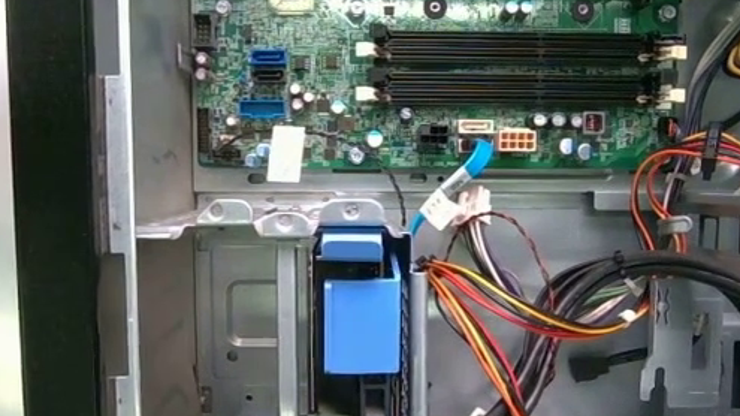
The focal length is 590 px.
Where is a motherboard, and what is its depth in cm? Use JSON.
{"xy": [389, 8], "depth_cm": 29.0}
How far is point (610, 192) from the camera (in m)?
0.307
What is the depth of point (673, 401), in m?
0.268
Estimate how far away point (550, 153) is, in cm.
29.9
